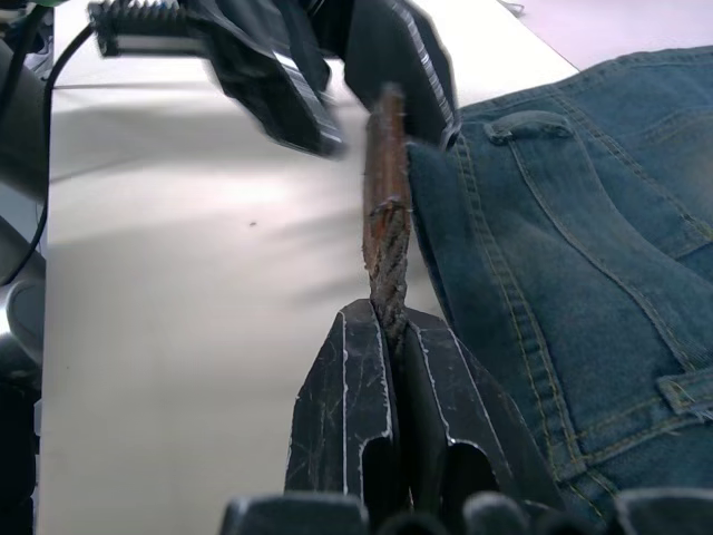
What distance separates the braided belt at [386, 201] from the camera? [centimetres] 8.4 centimeters
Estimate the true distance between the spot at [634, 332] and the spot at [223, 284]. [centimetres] 20.3 centimeters
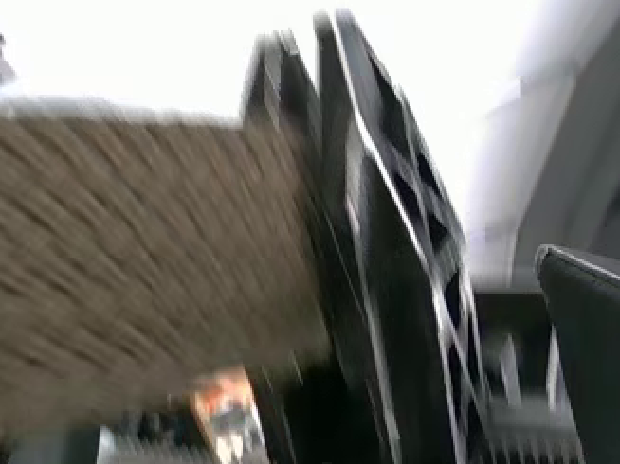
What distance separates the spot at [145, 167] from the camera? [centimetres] 7.0 centimeters
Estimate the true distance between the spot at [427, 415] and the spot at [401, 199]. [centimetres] 2.9 centimeters
